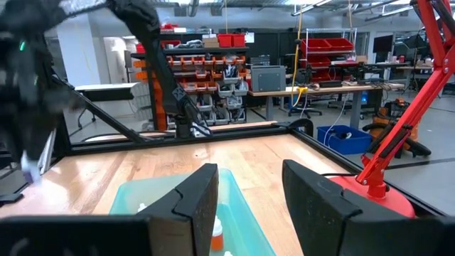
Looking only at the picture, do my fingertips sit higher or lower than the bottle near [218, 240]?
In the picture, the fingertips appear higher than the bottle near [218, 240].
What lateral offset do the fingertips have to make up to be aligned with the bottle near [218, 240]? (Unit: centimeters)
2.5 centimeters to the left to line up with the bottle near [218, 240].
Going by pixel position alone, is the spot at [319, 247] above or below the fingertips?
In the frame, the spot at [319, 247] is below the fingertips.
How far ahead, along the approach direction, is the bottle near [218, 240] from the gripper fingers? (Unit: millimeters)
145 millimeters ahead.
